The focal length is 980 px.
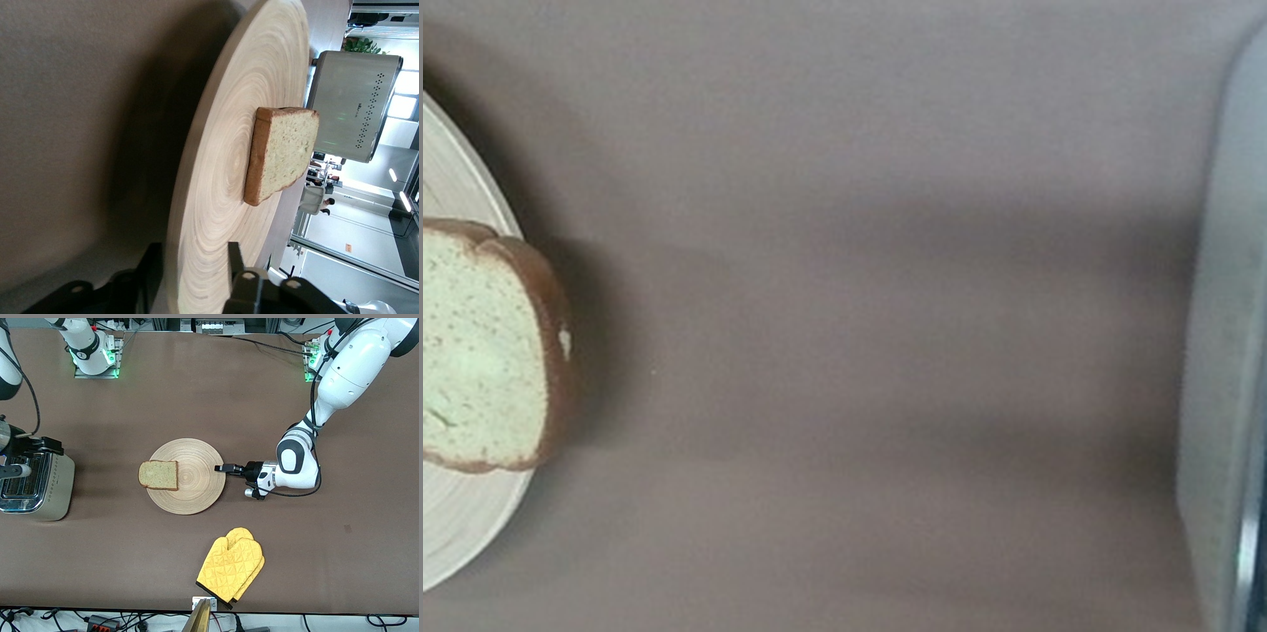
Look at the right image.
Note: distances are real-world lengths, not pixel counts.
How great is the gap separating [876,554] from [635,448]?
132 mm

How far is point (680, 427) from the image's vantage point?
1.606 ft

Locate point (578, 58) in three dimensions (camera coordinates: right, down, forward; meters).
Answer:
(-0.117, -0.114, 0.460)

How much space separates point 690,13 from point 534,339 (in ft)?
0.510

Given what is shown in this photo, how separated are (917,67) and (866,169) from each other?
49mm

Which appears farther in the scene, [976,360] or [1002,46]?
[976,360]

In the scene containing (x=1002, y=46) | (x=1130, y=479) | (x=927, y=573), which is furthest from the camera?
(x=927, y=573)

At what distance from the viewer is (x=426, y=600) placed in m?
0.551

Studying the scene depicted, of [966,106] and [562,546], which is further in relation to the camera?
[562,546]

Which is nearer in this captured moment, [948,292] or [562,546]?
[948,292]

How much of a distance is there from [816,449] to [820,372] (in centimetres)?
4.0

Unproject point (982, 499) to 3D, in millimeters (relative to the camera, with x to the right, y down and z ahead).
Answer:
(66, 89, 459)

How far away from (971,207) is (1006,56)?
2.56 inches

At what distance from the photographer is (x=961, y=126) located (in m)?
0.423

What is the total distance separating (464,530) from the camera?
19.37 inches

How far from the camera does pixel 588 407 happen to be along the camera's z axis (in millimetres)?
500

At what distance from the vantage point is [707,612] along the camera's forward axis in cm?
51.0

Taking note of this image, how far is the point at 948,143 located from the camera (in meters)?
0.426

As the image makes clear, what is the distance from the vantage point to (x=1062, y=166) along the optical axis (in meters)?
0.416

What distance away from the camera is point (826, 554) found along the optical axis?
486 millimetres

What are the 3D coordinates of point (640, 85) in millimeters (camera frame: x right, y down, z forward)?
(-89, -102, 455)

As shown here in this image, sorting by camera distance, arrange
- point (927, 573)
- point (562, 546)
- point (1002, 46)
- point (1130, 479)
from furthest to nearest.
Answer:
point (562, 546) → point (927, 573) → point (1130, 479) → point (1002, 46)

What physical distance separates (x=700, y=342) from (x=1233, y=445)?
27.9 cm
